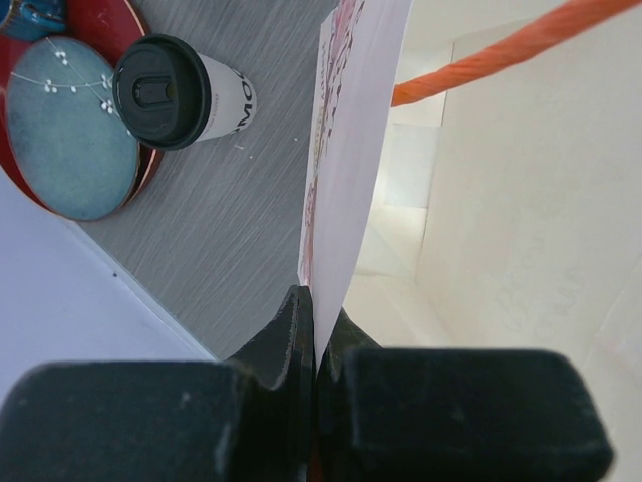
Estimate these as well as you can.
I'm wondering how far the surface at (414, 210) is from the surface at (261, 285). Report lengths in centimetres. Answer: 19.6 cm
How much more distant from the viewpoint is the surface at (414, 210) than the surface at (485, 408), in centimetres? Answer: 36.3 cm
Tell me which of the surface at (182, 327) and the surface at (260, 46) is more distant from the lens. Answer: the surface at (182, 327)
What is the depth value of the surface at (286, 144), in centimetres? Answer: 40.6 cm
checking depth order, the surface at (27, 246) or the surface at (261, 285) nearer the camera? Answer: the surface at (261, 285)
